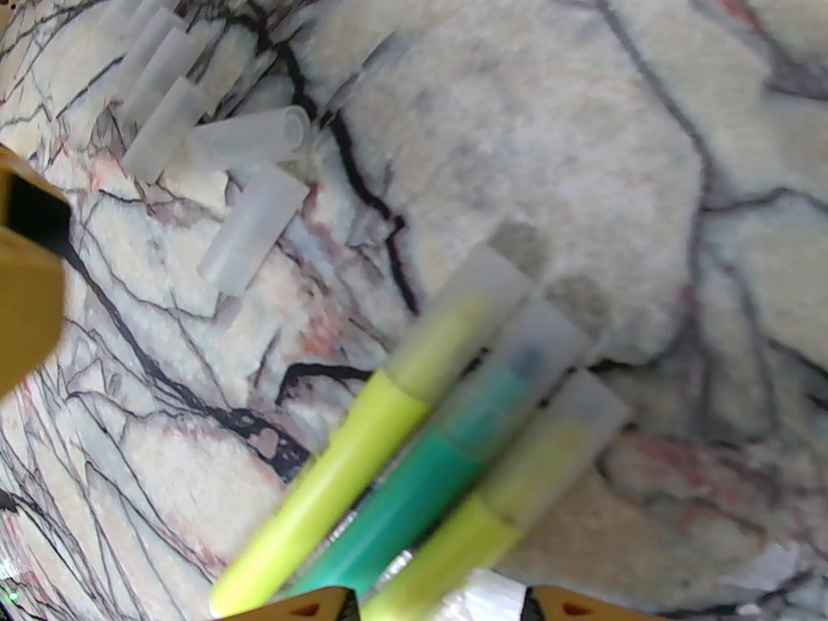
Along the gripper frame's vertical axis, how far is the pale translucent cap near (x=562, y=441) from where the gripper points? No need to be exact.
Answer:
Up 13 millimetres
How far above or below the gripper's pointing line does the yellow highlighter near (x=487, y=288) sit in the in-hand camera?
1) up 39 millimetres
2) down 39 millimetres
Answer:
1
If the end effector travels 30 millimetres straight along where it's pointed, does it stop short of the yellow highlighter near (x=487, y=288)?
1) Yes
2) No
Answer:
1
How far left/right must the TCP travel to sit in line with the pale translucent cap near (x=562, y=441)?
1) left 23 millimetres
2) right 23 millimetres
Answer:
2
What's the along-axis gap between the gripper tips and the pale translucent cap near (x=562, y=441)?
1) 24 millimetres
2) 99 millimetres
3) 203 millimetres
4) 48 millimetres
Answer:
1
